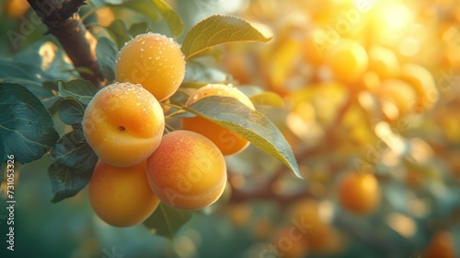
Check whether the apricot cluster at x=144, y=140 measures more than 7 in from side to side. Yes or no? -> no
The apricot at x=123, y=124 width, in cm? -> 4.6 cm
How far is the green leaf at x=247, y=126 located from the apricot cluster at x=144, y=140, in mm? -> 58 mm
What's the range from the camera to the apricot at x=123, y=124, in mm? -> 376 mm
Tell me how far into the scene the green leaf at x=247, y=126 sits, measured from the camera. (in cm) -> 38.0 cm
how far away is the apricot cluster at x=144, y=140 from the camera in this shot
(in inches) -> 15.0 in
